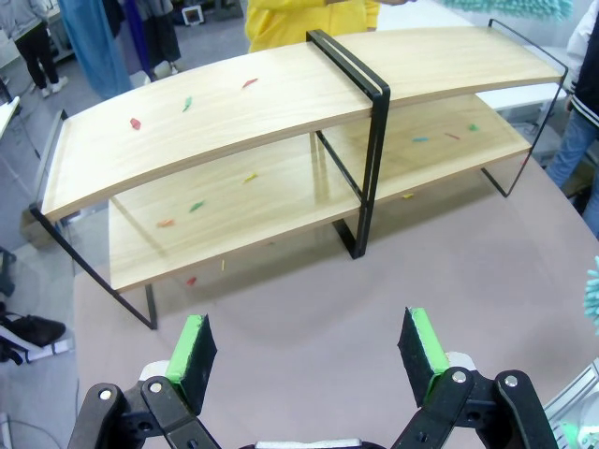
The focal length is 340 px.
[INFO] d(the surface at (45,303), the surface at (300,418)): 188 cm
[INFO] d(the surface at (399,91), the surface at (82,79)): 402 cm
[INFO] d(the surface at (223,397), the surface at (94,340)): 29 cm
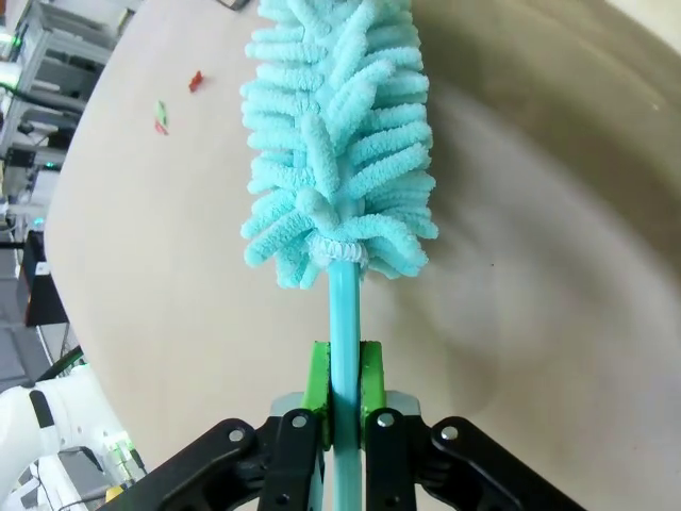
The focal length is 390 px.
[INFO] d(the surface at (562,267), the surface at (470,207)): 6 cm
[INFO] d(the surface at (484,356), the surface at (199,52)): 32 cm
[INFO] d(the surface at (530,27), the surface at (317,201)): 17 cm
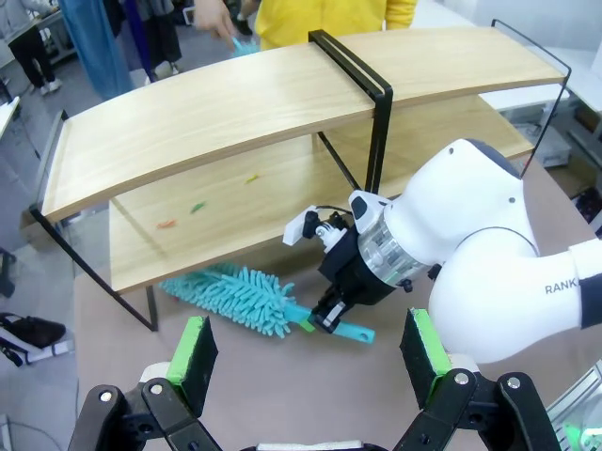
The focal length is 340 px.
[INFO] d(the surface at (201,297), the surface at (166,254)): 11 cm
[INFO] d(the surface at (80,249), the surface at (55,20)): 320 cm
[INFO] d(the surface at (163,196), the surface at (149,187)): 5 cm
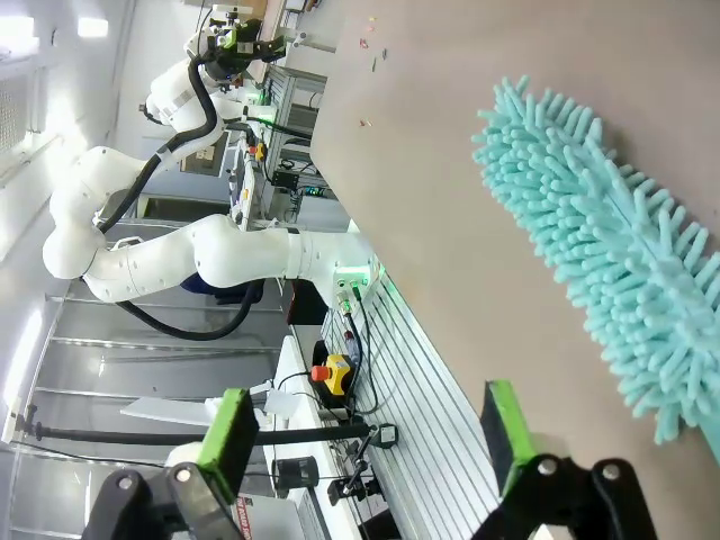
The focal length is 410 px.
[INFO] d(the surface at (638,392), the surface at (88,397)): 451 cm
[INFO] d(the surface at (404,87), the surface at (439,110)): 12 cm
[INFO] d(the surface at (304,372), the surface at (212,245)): 46 cm
